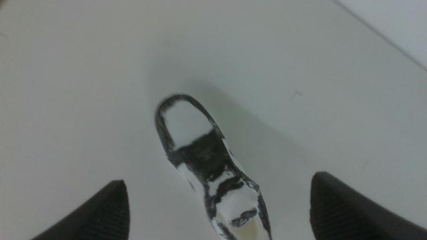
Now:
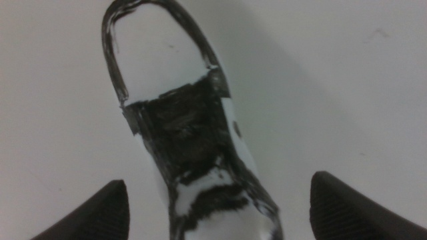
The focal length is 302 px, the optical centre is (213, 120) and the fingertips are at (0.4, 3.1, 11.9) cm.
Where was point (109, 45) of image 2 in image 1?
[162, 122]
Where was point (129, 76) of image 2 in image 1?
[174, 135]
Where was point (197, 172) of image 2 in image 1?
[216, 175]
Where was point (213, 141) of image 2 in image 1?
[221, 158]
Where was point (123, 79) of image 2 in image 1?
[171, 137]
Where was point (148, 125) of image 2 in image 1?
[188, 156]
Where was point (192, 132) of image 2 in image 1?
[210, 156]
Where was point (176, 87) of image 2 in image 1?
[199, 136]
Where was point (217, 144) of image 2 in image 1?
[224, 159]
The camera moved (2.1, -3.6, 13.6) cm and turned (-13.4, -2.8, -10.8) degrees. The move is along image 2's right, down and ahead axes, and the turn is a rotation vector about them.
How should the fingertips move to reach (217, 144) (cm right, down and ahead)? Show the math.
Same point in image 1: (224, 159)
Lens distortion: small
With the camera's turn undone = (224, 159) rotated by (13.4, 2.8, 10.8) degrees = (238, 91)
Parallax in y = 91 - 144 = -53 px
Pixels from centre = 91 - 120 = -29 px
Depth = (focal length · move down - pixels from centre · move ahead) / parallax = (302 · (-3.6) - (-29) · 13.6) / (-53) = (-1087.2 - (-394.4)) / (-53) = -692.8 / (-53) = 13.1 cm
Right of the camera = (x - centre x) · depth / focal length = (217 - 213) · 13.1 / 302 = 0.2 cm
Down from the camera = (y - centre y) · depth / focal length = (144 - 120) · 13.1 / 302 = 1.0 cm
From the fingertips = (right, down, depth) - fingertips = (0.2, 1.0, 13.1) - (0.4, 3.1, 11.9) = (-0.2, -2.1, 1.2) cm
Between the fingers? no
